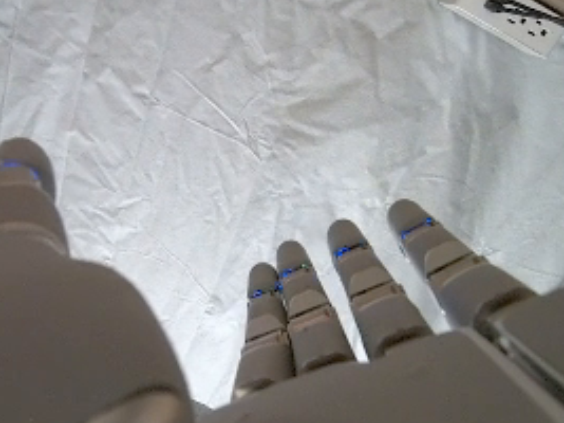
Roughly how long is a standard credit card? About 8.6 centimetres
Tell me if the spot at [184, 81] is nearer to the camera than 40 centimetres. no
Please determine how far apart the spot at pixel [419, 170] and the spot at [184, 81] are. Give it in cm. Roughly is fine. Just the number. 39
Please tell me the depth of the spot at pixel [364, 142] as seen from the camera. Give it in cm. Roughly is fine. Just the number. 76
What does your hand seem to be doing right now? Hovering open, holding nothing
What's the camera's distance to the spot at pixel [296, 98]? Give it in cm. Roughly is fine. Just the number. 74
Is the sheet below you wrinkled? Yes, it's creased all over
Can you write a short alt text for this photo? A grey robotic hand with spread fingers above a wrinkled white sheet.
